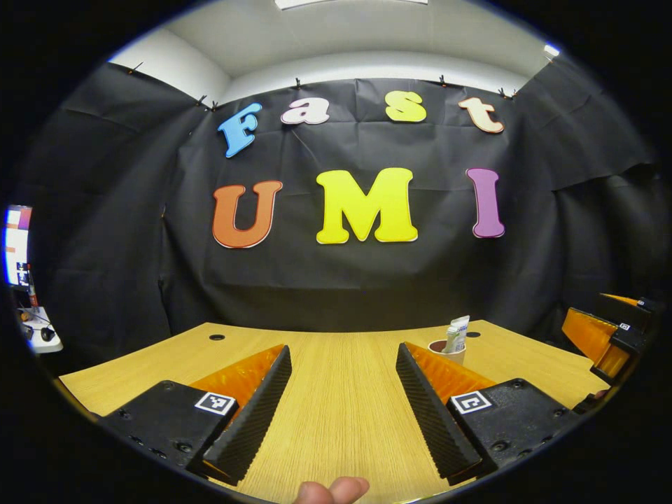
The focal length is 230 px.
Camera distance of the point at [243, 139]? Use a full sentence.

Seen from the camera, the point at [243, 139] lies at a depth of 69 centimeters.

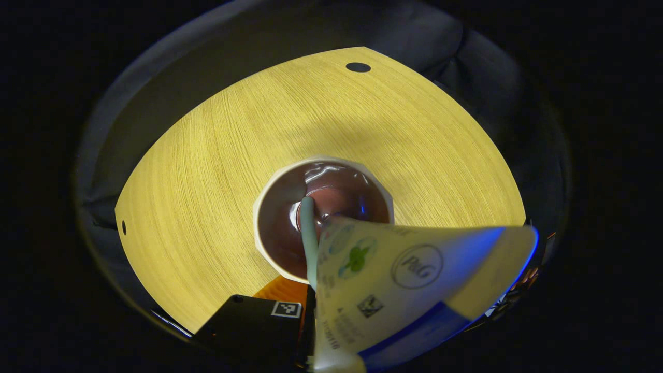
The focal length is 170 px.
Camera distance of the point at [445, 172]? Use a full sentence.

Seen from the camera, the point at [445, 172] lies at a depth of 23 centimeters.

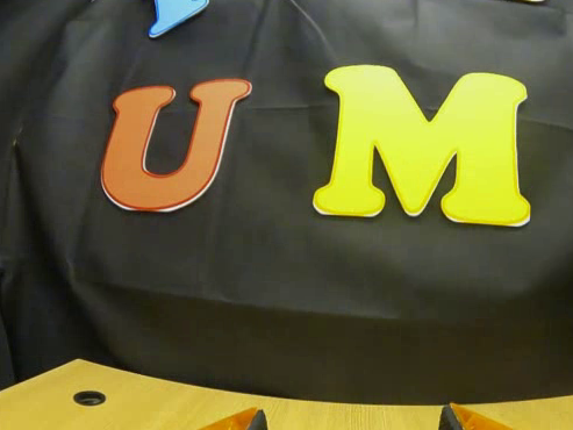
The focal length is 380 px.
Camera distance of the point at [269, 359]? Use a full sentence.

Seen from the camera, the point at [269, 359] lies at a depth of 49 centimeters.

